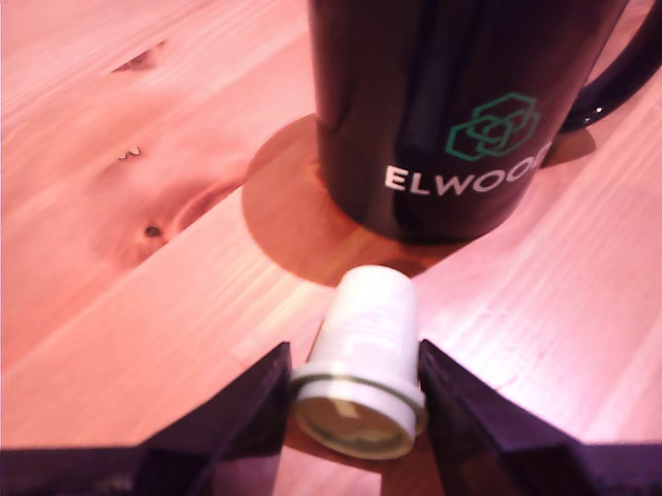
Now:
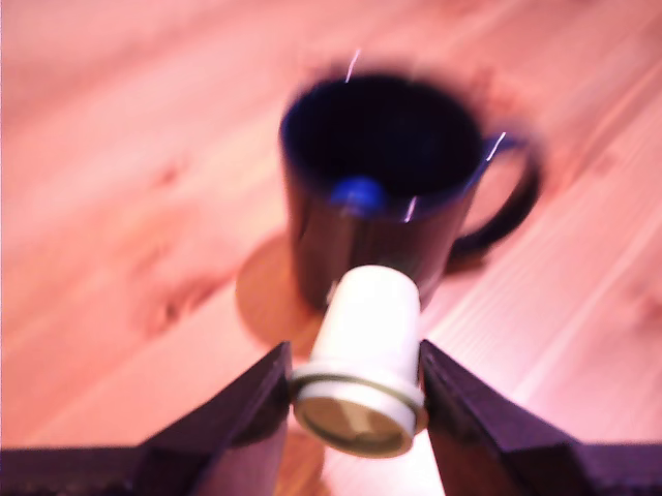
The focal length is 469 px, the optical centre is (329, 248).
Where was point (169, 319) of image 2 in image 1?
[150, 241]
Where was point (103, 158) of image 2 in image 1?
[53, 47]
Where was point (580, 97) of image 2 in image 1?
out of view
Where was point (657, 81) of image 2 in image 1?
out of view
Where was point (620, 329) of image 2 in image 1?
out of view
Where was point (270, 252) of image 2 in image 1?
[287, 147]
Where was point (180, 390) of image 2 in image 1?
[172, 337]
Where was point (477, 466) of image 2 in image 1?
on the gripper
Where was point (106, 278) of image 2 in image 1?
[58, 193]
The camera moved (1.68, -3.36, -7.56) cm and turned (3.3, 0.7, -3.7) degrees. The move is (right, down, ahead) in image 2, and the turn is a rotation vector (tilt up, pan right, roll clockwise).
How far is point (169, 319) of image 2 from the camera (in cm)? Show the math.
Same point in image 1: (150, 241)
Lens distortion: small
With the camera's turn undone = (150, 241) rotated by (-3.3, -0.7, 3.7) degrees = (143, 256)
Parallax in y = 256 − 319 = -63 px
Pixels from centre = 256 − 248 = 8 px
Depth = (focal length × move down − pixels from centre × move ahead) ÷ parallax = (469 × (-3.36) − 8 × (-7.56)) ÷ (-63) = (-1575.84 − (-60.48)) ÷ (-63) = -1515.36 ÷ (-63) = 24.1 cm
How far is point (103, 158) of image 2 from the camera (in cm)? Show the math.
Same point in image 1: (53, 47)
Lens distortion: small
With the camera's turn undone = (53, 47) rotated by (-3.3, -0.7, 3.7) degrees = (64, 60)
Parallax in y = 60 − 158 = -98 px
Pixels from centre = 60 − 248 = -188 px
Depth = (focal length × move down − pixels from centre × move ahead) ÷ parallax = (469 × (-3.36) − (-188) × (-7.56)) ÷ (-98) = (-1575.84 − 1421.28) ÷ (-98) = -2997.12 ÷ (-98) = 30.6 cm
